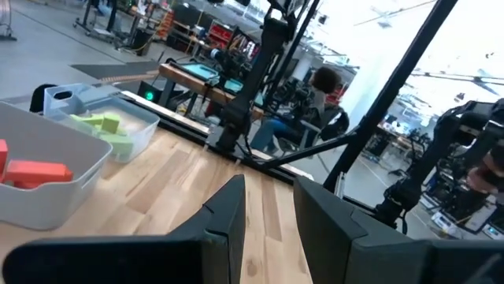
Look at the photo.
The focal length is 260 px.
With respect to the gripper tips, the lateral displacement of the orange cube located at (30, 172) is 12 inches left.
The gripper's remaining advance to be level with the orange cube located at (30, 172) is 8 inches.
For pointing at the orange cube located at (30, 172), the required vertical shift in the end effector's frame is down.
